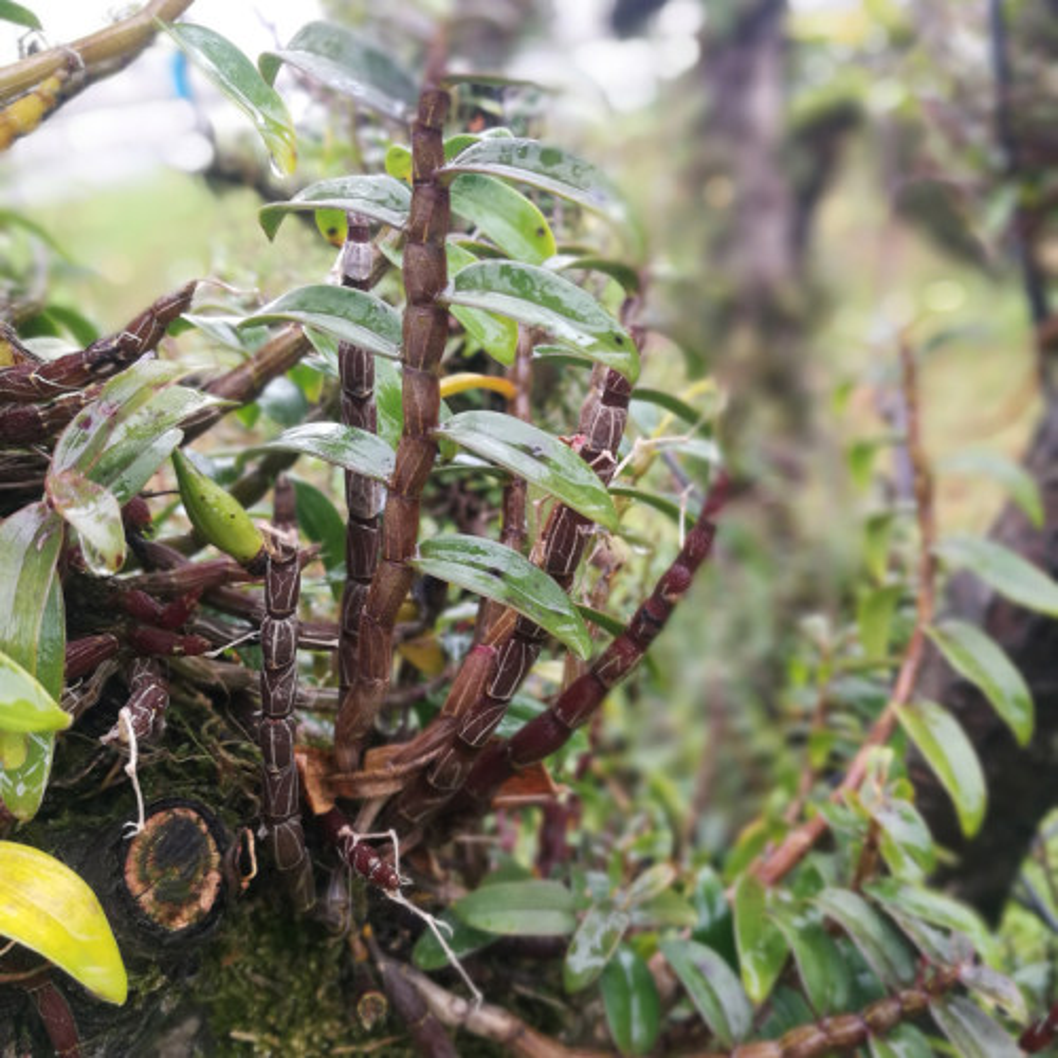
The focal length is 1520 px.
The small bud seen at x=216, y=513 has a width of 0.5 inches.
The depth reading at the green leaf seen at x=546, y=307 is 15.6 inches.
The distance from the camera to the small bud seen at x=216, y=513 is 16.7 inches.
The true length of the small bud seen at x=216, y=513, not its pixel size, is 1.5 inches.
